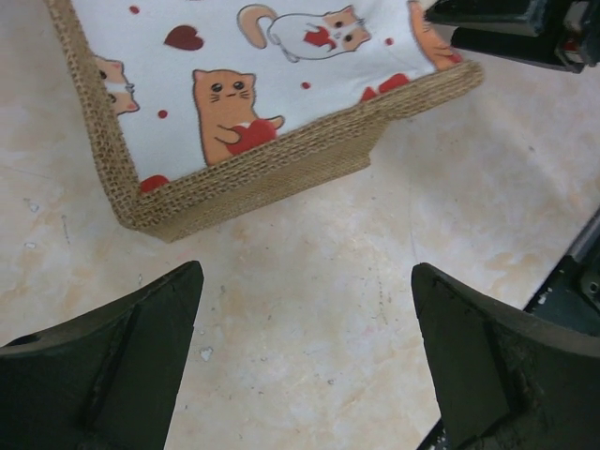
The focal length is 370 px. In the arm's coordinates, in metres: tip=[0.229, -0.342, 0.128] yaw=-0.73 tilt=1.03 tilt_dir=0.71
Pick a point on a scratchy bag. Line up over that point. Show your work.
Scratchy bag: at (228, 107)
Spot straight below the gripper: (275, 276)
Gap right in the image ≈ -0.033 m
Gap up in the image ≈ 0.062 m
Image right, in the arm's axes = (cos(yaw), sin(yaw)) = (cos(-0.73), sin(-0.73)) = (0.745, -0.667)
Image up, in the arm's axes = (-sin(yaw), cos(yaw)) = (0.667, 0.745)
Move = gap right × image right + gap up × image up = -0.033 × (0.745, -0.667) + 0.062 × (0.667, 0.745) = (0.017, 0.068) m
Target = tip + move = (0.229, -0.342) + (0.017, 0.068) = (0.246, -0.274) m
Distance to move = √(0.017² + 0.068²) = 0.070 m
Lined up already (within 0.02 m)? 0.070 ≥ 0.02, so no
